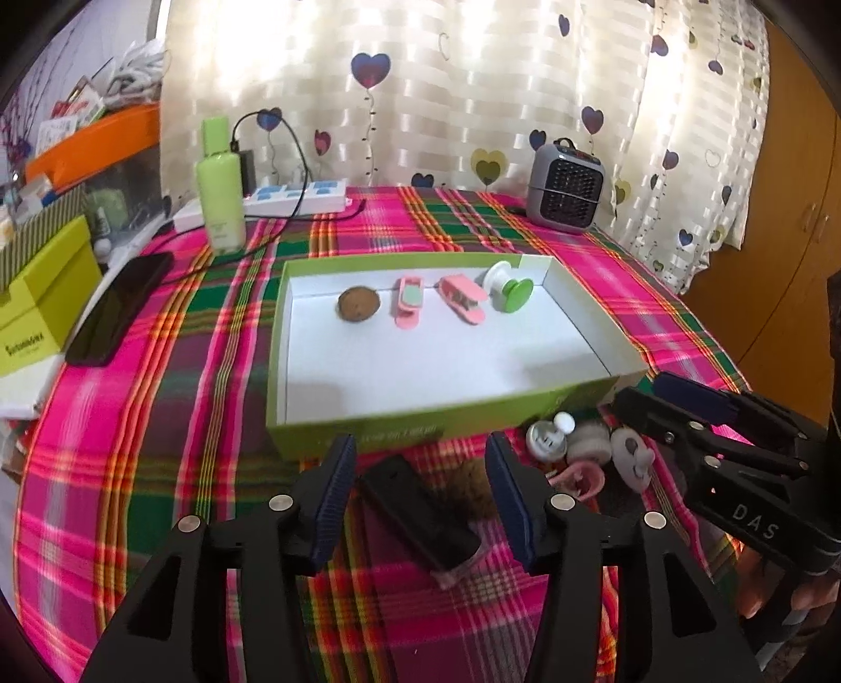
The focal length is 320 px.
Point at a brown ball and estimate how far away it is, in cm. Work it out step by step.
Location: (357, 302)
Endpoints: (338, 304), (379, 304)
Apparent size = 379 - 338 = 41 px
True size: about 3.0 cm
Distance = focal length * true size / apparent size = 320 * 3.0 / 41 = 23.4 cm
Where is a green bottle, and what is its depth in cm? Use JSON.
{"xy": [217, 172], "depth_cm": 23.1}
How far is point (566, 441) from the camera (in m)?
0.168
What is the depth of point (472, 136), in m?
0.486
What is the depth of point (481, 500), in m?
0.133
